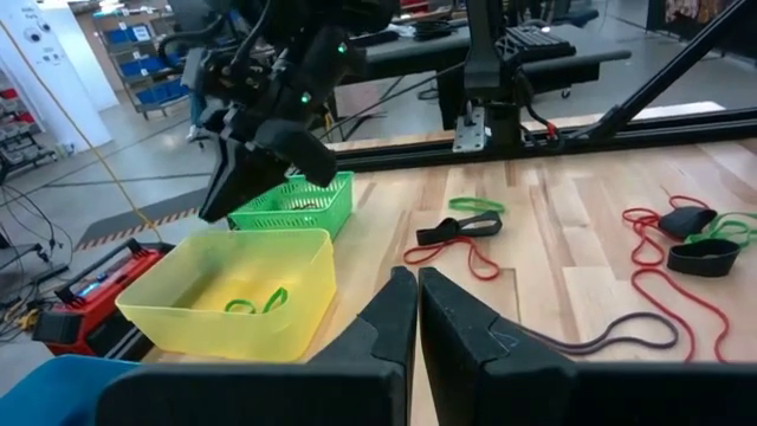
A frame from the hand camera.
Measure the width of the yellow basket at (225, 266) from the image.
My estimate is 20.2 cm.
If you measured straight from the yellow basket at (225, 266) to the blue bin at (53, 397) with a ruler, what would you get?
About 19.5 cm.
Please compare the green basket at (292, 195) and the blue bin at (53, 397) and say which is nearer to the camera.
The blue bin.
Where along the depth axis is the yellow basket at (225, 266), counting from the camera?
Approximately 46.1 cm.
